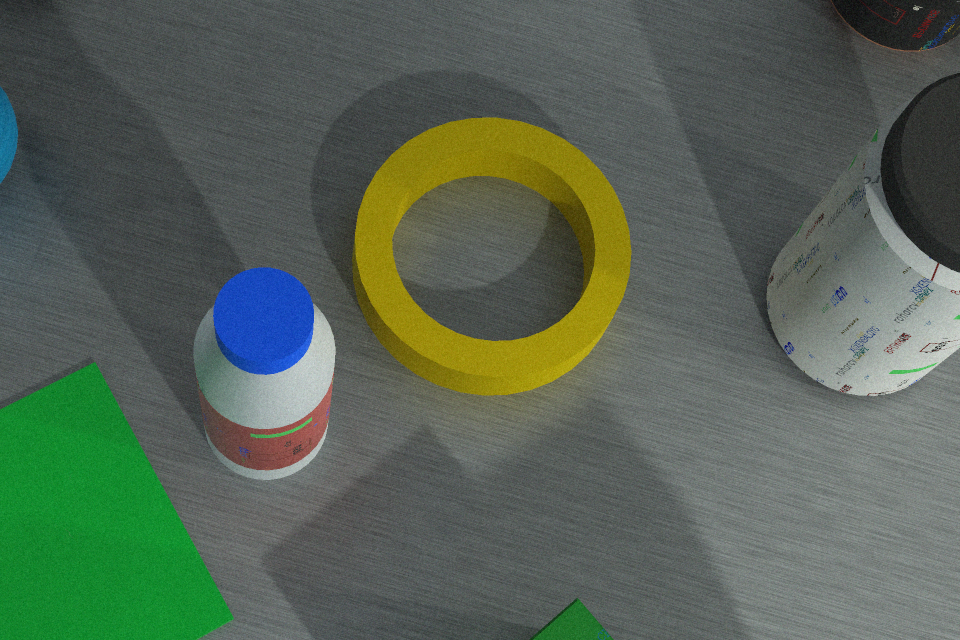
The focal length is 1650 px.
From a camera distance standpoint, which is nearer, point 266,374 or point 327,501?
point 266,374

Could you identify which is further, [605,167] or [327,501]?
[605,167]

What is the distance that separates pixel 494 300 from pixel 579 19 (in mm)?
128

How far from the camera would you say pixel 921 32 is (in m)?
0.668

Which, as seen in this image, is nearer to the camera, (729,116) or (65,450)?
(65,450)

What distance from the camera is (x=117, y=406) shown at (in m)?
0.599

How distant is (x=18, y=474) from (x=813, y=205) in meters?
0.322

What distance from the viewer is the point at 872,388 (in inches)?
24.44

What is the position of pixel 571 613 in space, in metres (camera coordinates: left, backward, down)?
(-0.029, -0.525, 0.093)

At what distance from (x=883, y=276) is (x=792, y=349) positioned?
0.296 feet

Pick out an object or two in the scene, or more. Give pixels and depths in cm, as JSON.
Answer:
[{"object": "bottle", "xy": [264, 374], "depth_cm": 50.2}]

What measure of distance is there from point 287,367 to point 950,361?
0.281 metres

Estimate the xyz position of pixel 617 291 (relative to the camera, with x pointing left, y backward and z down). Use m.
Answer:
(-0.051, -0.613, -0.011)

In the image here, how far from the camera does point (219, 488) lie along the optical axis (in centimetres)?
59.6

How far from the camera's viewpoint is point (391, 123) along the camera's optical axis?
2.135 feet

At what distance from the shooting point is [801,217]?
2.159ft

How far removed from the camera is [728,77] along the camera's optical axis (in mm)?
675

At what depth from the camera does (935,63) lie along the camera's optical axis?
688 millimetres
